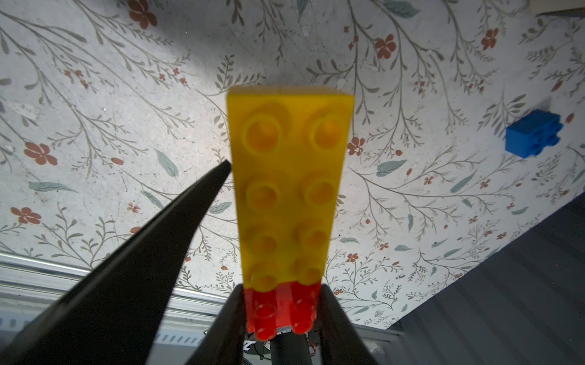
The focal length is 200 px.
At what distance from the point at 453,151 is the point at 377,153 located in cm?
9.1

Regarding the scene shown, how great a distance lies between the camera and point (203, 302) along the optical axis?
280mm

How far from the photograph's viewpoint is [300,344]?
12.69 inches

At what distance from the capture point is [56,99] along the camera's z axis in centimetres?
13.5

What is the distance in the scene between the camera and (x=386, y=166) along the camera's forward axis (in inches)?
8.41

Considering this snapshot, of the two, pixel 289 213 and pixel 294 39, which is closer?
pixel 289 213

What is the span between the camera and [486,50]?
0.555ft

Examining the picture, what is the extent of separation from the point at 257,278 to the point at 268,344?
324 mm

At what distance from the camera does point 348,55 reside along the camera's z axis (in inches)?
6.00

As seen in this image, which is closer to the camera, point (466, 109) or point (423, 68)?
point (423, 68)

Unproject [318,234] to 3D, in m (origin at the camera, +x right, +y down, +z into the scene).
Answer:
(0.012, 0.018, 0.073)

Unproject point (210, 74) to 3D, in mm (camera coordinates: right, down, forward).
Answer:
(-51, -68, 143)

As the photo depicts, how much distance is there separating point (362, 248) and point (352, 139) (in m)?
0.158

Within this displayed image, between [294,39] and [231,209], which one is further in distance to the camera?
[231,209]

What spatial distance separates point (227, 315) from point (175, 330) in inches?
12.21

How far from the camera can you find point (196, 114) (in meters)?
0.155

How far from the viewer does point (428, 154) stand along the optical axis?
0.215 meters
